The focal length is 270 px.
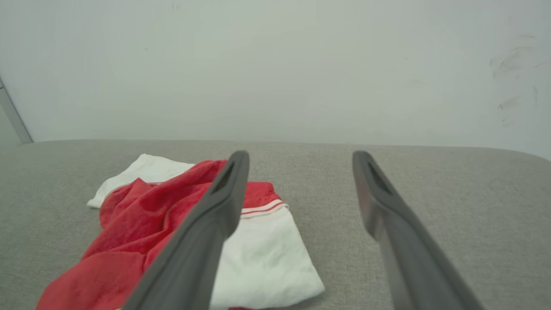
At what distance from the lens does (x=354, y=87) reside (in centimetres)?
58.9

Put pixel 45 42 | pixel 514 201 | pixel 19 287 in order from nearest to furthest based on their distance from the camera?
1. pixel 19 287
2. pixel 514 201
3. pixel 45 42

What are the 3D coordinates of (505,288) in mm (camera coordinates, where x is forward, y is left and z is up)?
(201, -192, -113)

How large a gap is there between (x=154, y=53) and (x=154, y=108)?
151 millimetres

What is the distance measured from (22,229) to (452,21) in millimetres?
762

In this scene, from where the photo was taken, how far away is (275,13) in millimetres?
556

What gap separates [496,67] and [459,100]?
3.68 inches

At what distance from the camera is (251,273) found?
0.197 meters

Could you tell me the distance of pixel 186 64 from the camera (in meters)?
0.661

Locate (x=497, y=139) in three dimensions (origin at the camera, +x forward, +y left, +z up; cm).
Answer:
(56.3, -51.9, 3.4)

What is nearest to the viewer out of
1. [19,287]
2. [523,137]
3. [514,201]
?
[19,287]

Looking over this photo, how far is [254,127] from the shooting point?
0.699 metres

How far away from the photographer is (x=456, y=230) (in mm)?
259

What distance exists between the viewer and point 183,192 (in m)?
0.267

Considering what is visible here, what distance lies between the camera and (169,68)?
2.221 feet

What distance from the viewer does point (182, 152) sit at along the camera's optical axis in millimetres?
472

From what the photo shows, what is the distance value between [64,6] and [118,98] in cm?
25.3

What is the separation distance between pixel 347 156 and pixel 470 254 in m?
0.218

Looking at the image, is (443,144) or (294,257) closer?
(294,257)

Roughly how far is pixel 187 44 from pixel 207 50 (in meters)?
0.050

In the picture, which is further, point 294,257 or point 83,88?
point 83,88

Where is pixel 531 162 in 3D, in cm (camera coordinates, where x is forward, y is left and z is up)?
(36.8, -40.0, -1.3)

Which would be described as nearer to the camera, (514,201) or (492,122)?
(514,201)
